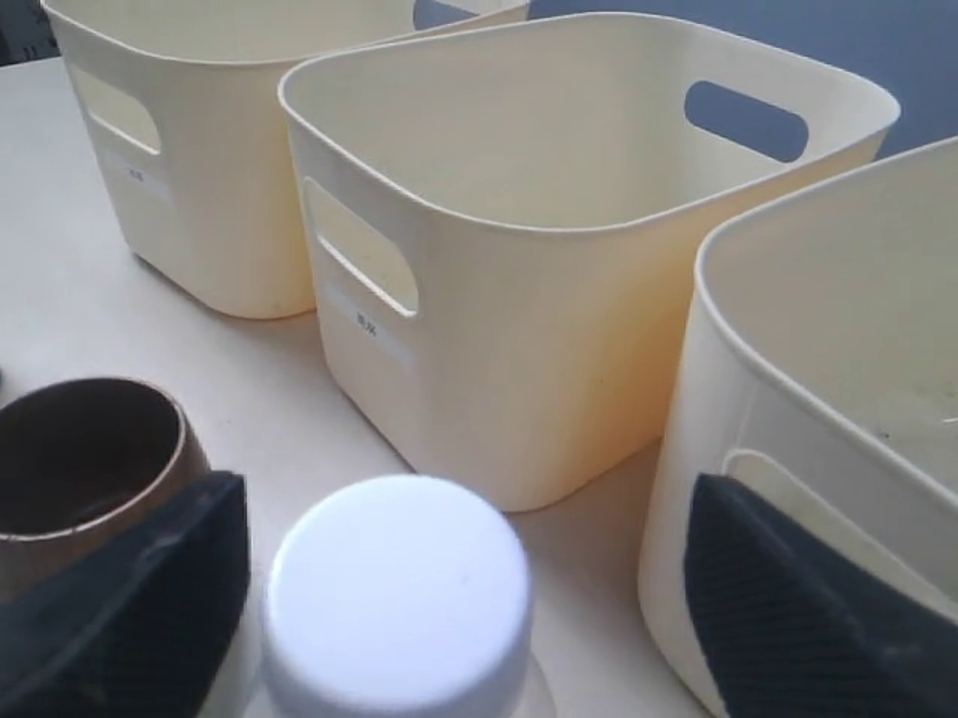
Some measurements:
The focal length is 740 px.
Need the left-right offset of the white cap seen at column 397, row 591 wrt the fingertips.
0.4 inches to the left

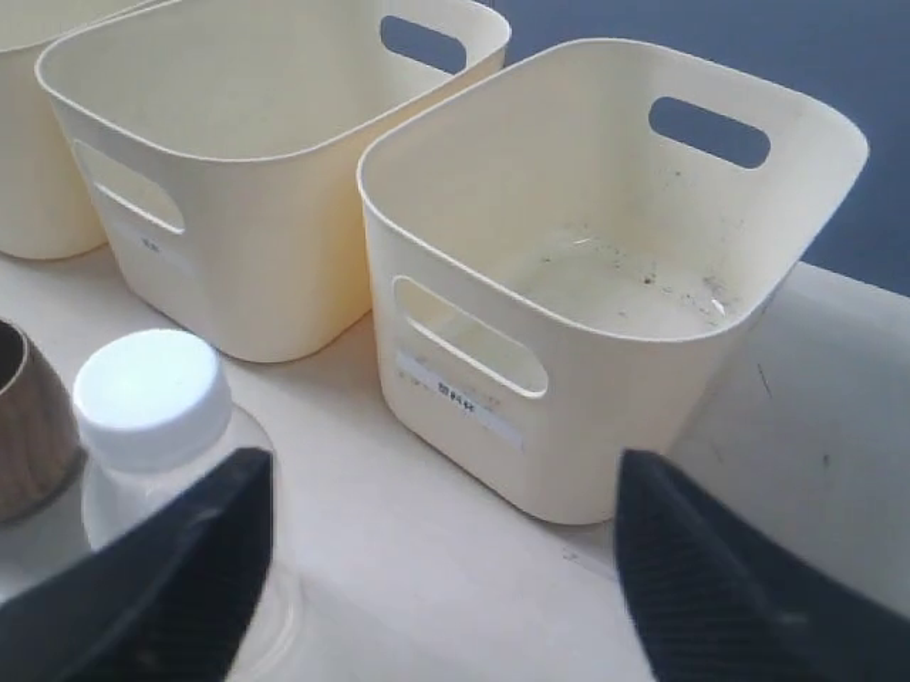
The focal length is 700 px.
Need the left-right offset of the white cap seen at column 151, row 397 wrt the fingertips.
3.1 inches to the left

